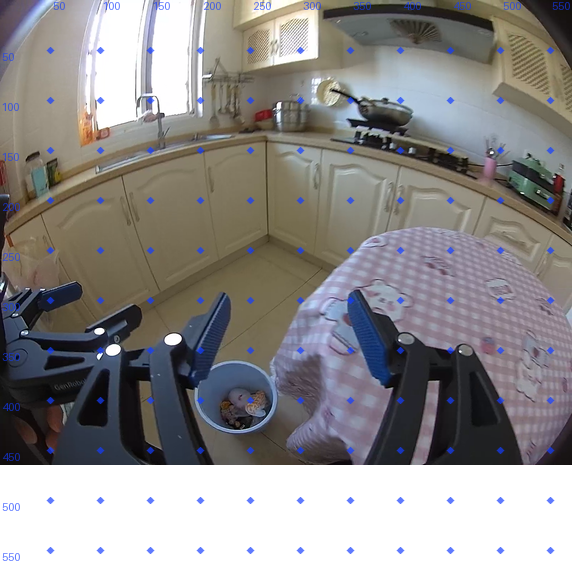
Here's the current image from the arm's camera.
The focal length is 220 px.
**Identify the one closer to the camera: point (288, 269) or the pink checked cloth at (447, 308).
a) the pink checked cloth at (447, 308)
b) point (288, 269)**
a

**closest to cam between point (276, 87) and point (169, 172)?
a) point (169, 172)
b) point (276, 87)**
a

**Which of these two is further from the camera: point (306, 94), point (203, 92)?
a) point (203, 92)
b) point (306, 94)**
b

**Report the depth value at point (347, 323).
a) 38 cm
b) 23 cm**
b

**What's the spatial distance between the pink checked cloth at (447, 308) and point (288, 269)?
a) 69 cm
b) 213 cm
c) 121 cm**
c

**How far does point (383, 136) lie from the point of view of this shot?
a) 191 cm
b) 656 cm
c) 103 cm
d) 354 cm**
c

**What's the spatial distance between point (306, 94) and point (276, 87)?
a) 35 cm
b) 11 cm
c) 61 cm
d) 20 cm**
a

